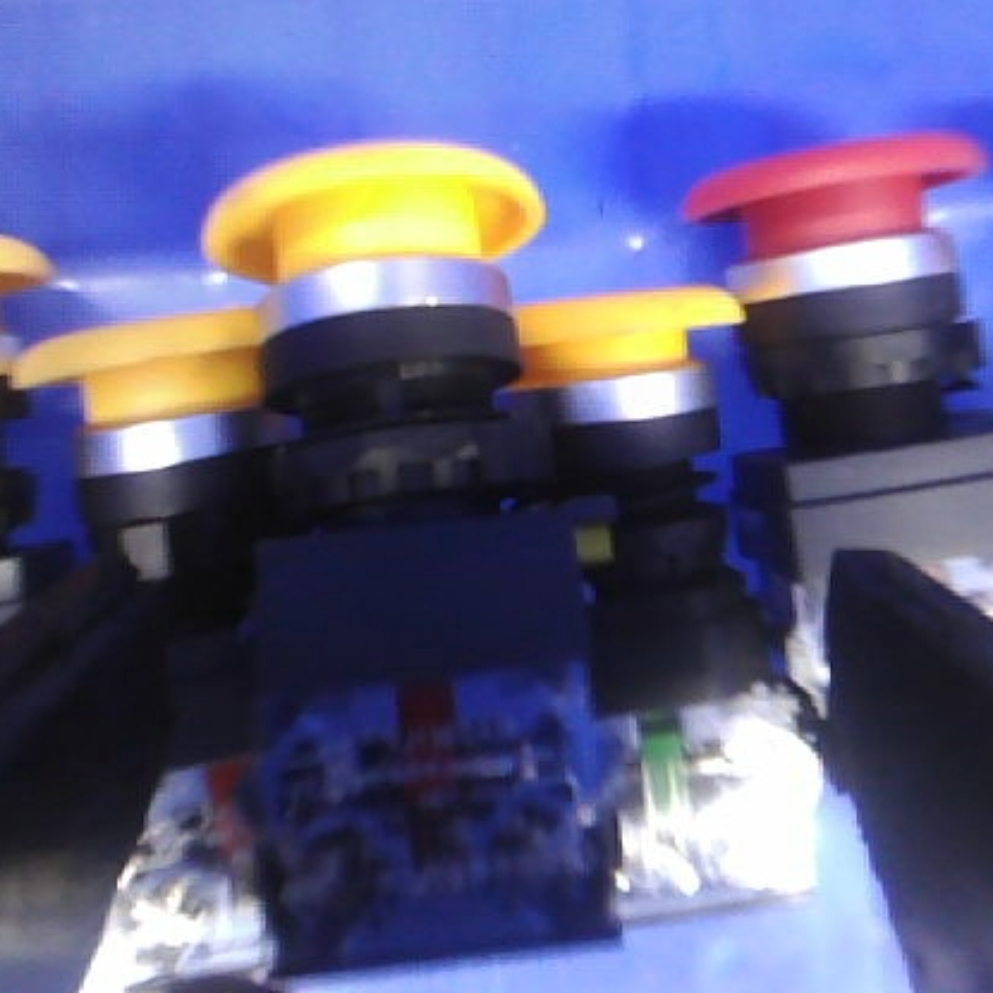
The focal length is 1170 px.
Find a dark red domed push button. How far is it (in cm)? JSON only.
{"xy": [841, 192], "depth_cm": 14.6}
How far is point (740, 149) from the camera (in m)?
0.178
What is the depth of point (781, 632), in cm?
14.7
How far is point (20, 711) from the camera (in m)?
0.082
